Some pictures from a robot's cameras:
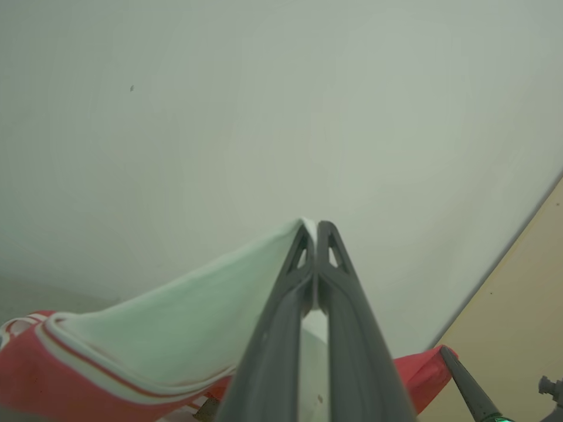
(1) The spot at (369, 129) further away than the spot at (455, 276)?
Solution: No
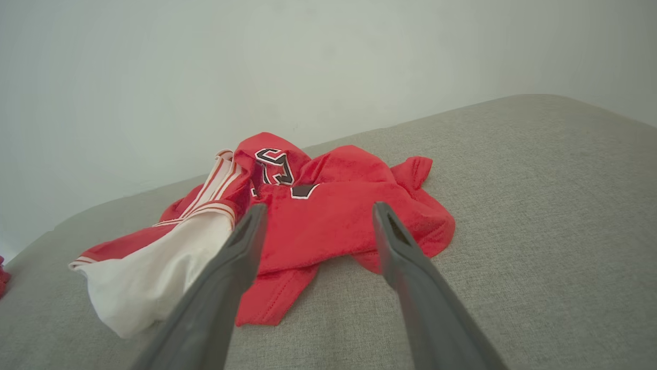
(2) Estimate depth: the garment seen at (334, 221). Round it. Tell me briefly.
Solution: About 22 centimeters from the camera.
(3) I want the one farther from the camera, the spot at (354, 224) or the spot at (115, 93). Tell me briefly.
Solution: The spot at (115, 93) is more distant.
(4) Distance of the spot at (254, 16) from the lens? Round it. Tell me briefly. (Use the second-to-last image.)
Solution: Somewhere near 47 centimeters.
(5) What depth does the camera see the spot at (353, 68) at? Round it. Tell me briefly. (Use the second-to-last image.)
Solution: Somewhere near 55 centimeters.
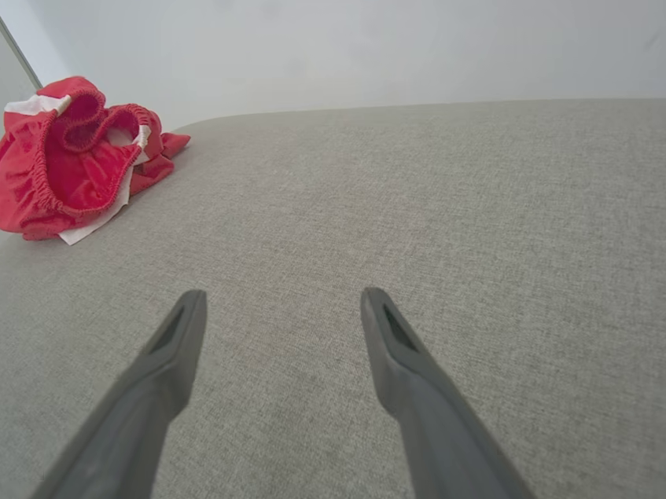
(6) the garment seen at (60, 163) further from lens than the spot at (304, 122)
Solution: No
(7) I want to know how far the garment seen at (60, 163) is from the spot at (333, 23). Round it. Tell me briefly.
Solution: Roughly 42 centimeters in a straight line.
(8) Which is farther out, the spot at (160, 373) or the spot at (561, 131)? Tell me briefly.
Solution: The farther one is the spot at (561, 131).
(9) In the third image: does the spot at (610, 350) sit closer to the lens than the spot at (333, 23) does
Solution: Yes
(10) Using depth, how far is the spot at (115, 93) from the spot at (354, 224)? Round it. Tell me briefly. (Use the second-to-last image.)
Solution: My estimate is 72 centimeters.
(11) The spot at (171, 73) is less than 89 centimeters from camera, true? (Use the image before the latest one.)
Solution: Yes
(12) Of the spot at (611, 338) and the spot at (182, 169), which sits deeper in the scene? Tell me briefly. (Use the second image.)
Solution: The spot at (182, 169) is deeper.
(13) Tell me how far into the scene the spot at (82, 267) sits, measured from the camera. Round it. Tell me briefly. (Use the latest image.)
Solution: It's about 28 centimeters away.
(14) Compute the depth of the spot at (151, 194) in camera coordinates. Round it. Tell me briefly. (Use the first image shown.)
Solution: The spot at (151, 194) sits about 52 centimeters away.
